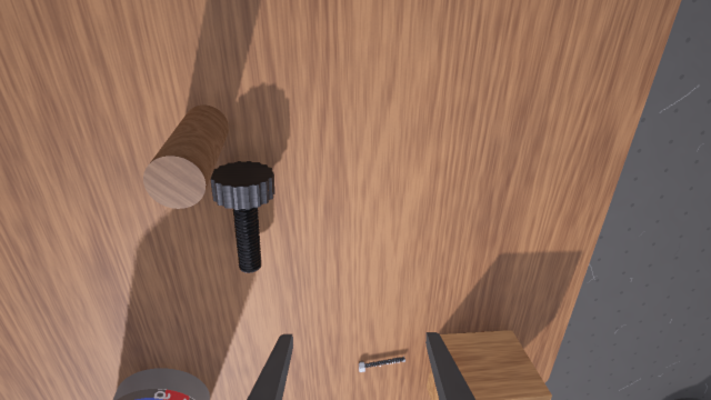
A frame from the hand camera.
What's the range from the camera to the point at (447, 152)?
Estimated at 21.4 centimeters.

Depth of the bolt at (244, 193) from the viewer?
17.9 centimeters from the camera.

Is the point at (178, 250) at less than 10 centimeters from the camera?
no

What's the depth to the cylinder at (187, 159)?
About 13.6 centimeters from the camera.

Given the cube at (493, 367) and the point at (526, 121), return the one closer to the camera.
The closer one is the point at (526, 121).

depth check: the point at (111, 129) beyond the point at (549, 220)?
no

